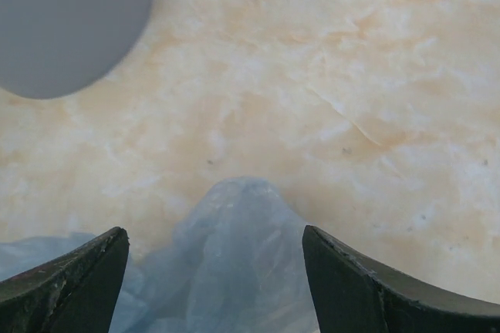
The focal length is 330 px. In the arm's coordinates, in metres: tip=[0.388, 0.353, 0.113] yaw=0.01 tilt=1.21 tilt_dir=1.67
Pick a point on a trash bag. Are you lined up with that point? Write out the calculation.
Trash bag: at (215, 308)
Spot straight below the gripper: (245, 258)
Gap right in the image ~ -0.021 m
Gap up in the image ~ -0.033 m
Image right, in the arm's axes = (cos(yaw), sin(yaw)) = (cos(0.01), sin(0.01)) = (1.000, 0.010)
Image up, in the arm's axes = (-sin(yaw), cos(yaw)) = (-0.010, 1.000)
Move = gap right * image right + gap up * image up = -0.021 * (1.000, 0.010) + (-0.033) * (-0.010, 1.000) = (-0.021, -0.033) m
Goal = tip + move = (0.388, 0.353) + (-0.021, -0.033) = (0.367, 0.320) m
Length of the move = sqrt((-0.021)**2 + (-0.033)**2) = 0.039 m
Lined up (within 0.02 m)? 0.039 >= 0.02, so no
